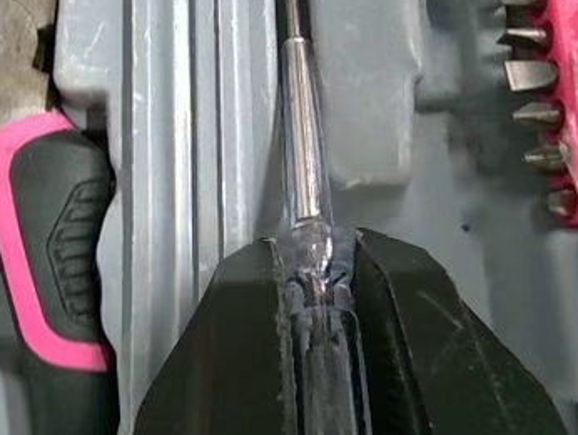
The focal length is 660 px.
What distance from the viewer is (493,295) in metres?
0.121

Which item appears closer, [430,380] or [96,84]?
[430,380]

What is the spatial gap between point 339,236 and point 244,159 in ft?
0.070

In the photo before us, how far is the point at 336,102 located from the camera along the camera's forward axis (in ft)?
0.371

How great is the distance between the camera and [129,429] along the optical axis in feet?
0.330

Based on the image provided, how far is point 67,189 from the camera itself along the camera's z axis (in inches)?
4.17

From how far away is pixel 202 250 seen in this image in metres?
0.105

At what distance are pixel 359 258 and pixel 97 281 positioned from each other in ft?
0.141

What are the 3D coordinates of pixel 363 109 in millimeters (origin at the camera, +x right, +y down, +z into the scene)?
(13, -18, 113)

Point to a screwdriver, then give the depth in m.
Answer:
(294,124), 0.110 m

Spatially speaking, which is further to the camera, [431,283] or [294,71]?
[294,71]

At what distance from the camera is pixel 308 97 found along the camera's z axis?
0.112 m

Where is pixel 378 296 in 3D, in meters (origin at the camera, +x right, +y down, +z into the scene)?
(0.011, 0.010, 0.084)

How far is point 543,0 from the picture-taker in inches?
4.72

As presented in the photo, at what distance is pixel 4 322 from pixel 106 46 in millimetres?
51

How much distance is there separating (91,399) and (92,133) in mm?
46

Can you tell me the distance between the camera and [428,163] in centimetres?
12.4
